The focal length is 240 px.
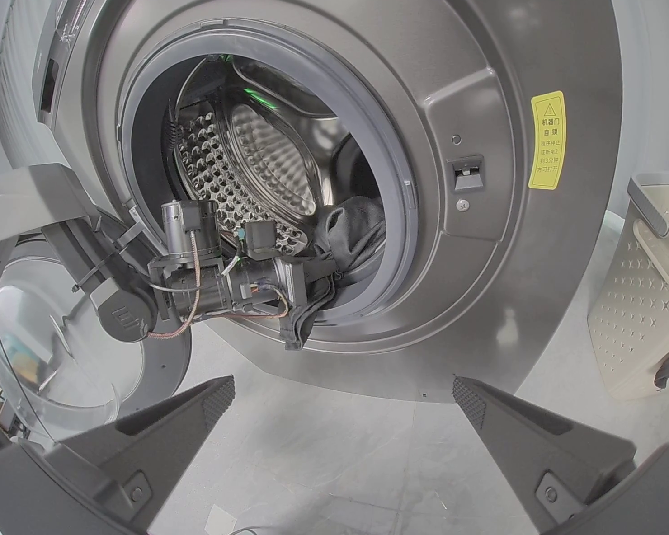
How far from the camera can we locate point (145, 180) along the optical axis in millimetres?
220

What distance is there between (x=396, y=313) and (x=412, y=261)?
0.276ft

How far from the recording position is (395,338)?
0.901 ft

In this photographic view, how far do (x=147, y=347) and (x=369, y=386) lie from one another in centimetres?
39.9

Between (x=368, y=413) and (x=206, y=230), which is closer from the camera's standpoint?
(x=206, y=230)

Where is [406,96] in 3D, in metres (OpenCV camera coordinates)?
(0.038, -0.091, 0.104)

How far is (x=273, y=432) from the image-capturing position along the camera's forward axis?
1.596ft

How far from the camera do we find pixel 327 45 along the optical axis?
0.09 m

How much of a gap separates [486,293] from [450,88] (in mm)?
155

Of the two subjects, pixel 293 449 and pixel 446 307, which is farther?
pixel 293 449

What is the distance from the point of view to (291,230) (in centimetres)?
56.6

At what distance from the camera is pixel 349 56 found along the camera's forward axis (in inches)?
3.79

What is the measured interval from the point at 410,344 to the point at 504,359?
0.12m

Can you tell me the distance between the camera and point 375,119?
0.369 ft

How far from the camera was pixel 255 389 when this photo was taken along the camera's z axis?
23.27 inches

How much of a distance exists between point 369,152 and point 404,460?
1.650ft

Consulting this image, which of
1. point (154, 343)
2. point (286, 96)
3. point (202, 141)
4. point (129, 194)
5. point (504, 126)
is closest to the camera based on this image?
point (504, 126)

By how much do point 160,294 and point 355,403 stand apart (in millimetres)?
449

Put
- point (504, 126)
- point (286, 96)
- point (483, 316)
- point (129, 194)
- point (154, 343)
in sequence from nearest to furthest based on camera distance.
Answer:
point (504, 126)
point (483, 316)
point (129, 194)
point (154, 343)
point (286, 96)

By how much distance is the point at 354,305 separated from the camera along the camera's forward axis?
253mm

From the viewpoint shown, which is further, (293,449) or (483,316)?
(293,449)

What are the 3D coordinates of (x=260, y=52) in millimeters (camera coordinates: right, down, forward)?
(-43, -121, 99)

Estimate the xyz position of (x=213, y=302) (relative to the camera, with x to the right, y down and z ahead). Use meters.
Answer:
(-0.124, 0.036, 0.223)
